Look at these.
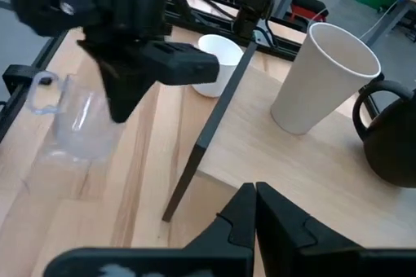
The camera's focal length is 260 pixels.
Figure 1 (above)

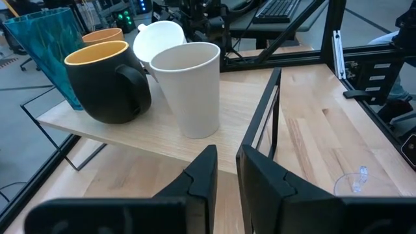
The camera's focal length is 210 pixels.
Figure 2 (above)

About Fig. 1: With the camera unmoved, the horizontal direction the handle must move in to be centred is left.
